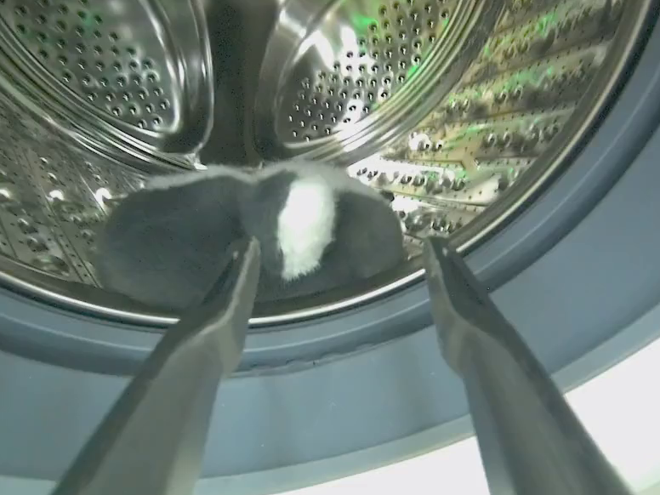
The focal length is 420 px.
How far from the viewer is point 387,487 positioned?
0.243m

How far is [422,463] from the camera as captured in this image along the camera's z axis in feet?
0.744

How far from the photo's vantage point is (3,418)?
144 millimetres

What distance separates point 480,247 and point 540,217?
0.110 feet

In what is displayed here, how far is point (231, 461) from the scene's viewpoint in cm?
18.3

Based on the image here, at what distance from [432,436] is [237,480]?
3.39 inches

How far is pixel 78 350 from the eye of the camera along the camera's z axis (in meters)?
0.174

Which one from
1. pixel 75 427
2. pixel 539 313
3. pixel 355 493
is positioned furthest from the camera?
pixel 355 493

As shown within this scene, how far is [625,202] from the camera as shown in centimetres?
17.1

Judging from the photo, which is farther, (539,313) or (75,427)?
(539,313)

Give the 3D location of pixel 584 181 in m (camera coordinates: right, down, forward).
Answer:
(0.117, -0.030, 0.183)

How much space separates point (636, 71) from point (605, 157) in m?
0.037

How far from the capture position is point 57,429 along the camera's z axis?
154mm

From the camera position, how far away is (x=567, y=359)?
6.87 inches

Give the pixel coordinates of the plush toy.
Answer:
(286, 222)

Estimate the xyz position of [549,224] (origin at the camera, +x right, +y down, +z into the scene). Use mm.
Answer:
(107, -11, 197)

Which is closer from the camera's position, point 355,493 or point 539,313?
point 539,313

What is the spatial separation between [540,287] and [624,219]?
48 millimetres
